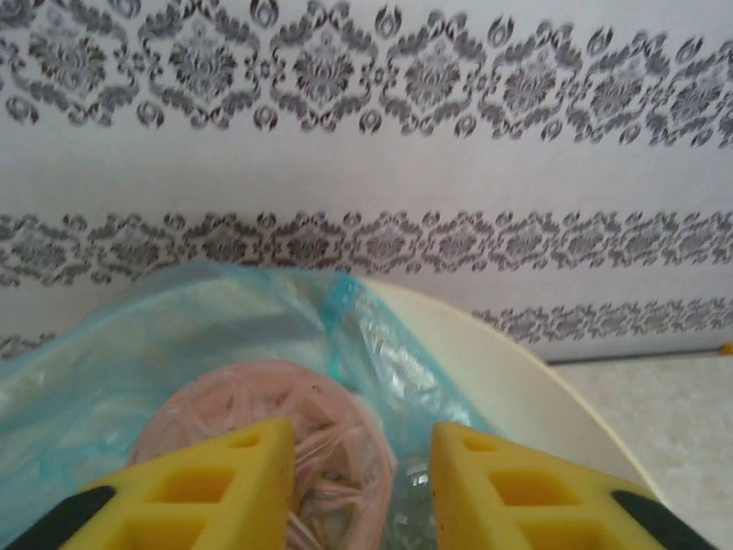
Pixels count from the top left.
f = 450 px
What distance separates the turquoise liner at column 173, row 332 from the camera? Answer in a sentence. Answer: The distance from the camera to the turquoise liner at column 173, row 332 is 184 mm.
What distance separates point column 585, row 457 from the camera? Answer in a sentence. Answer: The distance from the camera to point column 585, row 457 is 176 mm.
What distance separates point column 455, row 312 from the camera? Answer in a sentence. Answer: The distance from the camera to point column 455, row 312 is 196 mm.
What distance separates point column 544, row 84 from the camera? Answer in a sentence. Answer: The distance from the camera to point column 544, row 84 is 258 mm.
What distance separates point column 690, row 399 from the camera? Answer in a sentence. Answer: The distance from the camera to point column 690, row 399 is 543 mm.
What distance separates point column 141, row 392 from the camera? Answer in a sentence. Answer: The distance from the camera to point column 141, row 392 is 177 mm.
